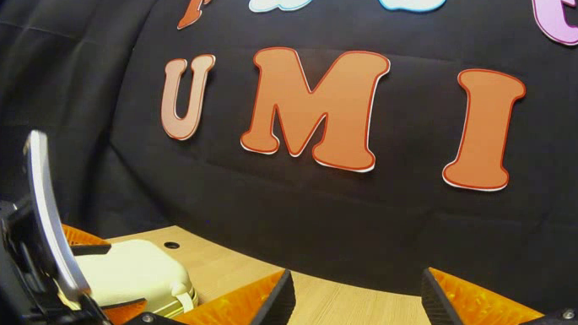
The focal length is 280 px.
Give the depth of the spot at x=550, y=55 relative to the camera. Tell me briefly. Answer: The spot at x=550, y=55 has a depth from the camera of 13.2 in.
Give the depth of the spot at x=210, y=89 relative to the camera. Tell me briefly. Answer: The spot at x=210, y=89 has a depth from the camera of 30.0 in.
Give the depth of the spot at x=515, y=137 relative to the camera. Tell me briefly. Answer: The spot at x=515, y=137 has a depth from the camera of 15.9 in.
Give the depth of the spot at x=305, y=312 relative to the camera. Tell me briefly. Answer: The spot at x=305, y=312 has a depth from the camera of 20.9 in.
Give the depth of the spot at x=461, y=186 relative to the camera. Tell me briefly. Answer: The spot at x=461, y=186 has a depth from the camera of 18.5 in.
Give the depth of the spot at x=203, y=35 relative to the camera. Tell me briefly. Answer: The spot at x=203, y=35 has a depth from the camera of 31.6 in.
